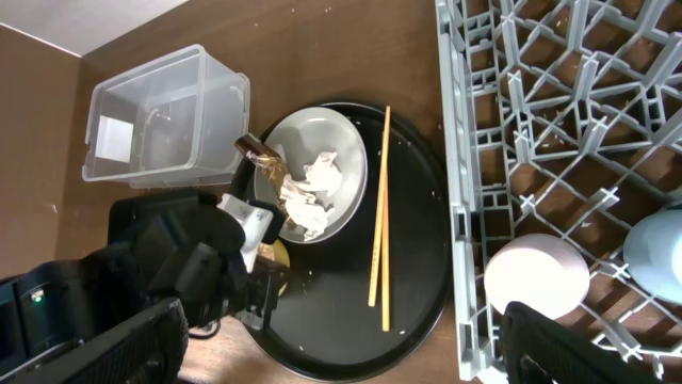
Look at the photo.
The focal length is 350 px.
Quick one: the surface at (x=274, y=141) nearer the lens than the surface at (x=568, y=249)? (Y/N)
N.
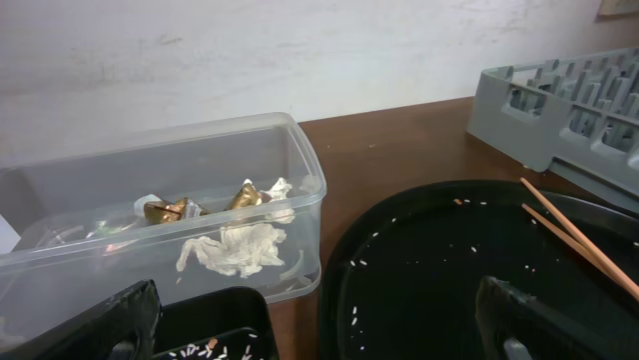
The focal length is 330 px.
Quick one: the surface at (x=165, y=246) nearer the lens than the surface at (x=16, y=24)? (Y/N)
Y.
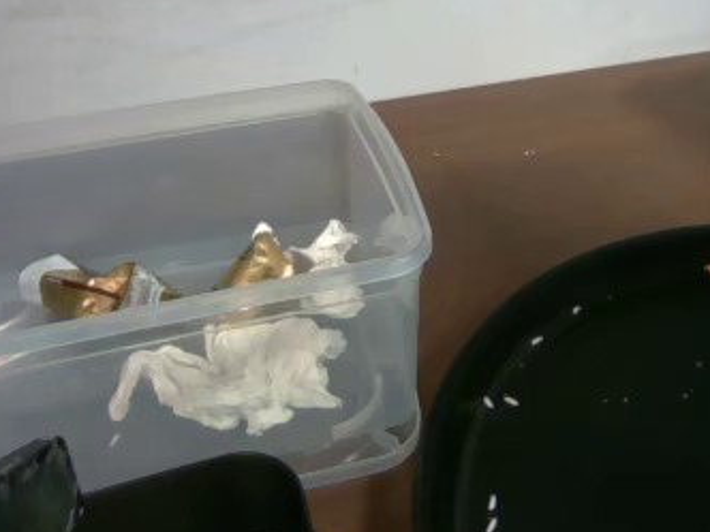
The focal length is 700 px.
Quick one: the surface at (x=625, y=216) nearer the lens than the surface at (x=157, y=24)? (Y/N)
Y.
